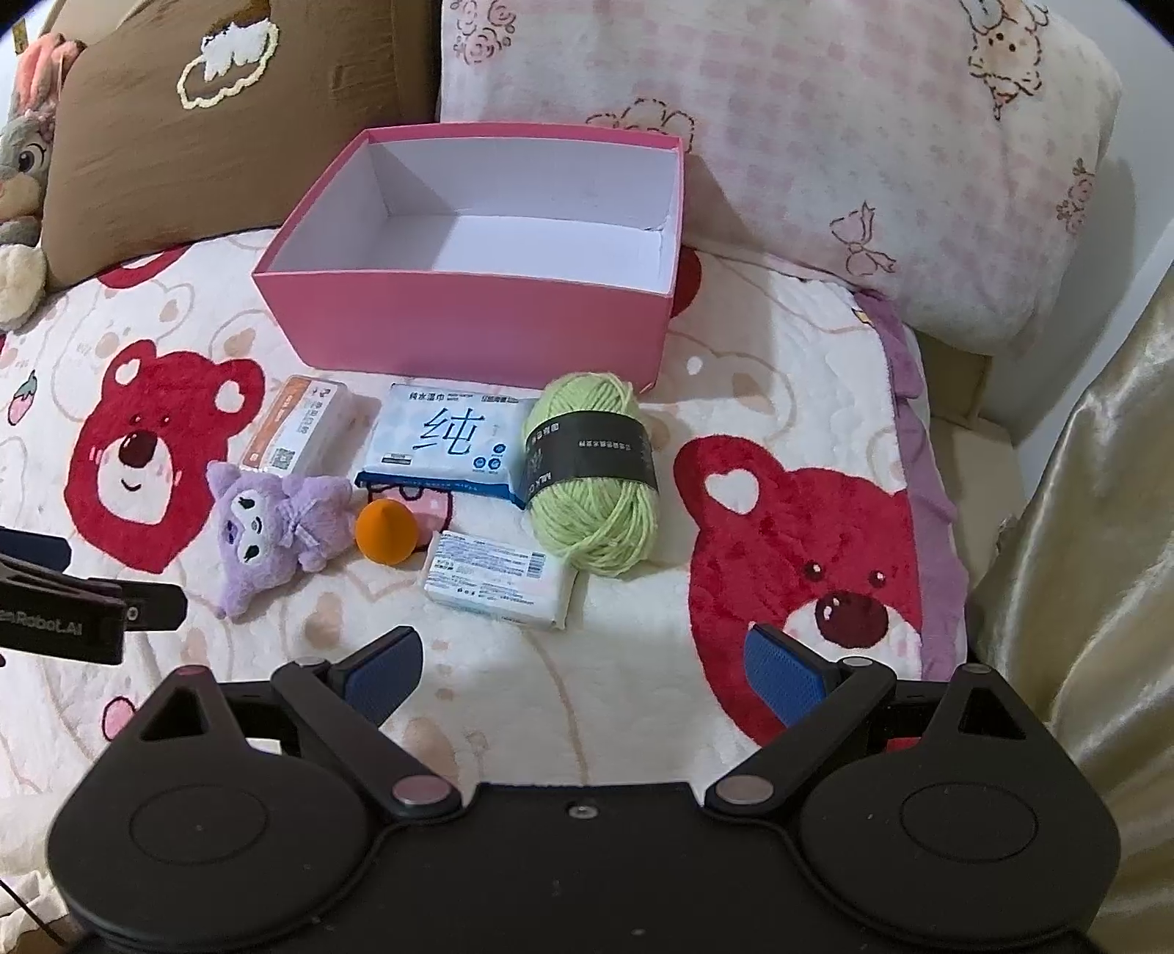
If the small white packet at <500, 580> and the purple plush toy were packed in a box in reverse order from how the photo shows them, which side would the purple plush toy be on, right or left?
Answer: right
If the camera panned left, would the orange-and-white flat case at <298, 426>'s distance from the centre of the view grow?
Answer: no
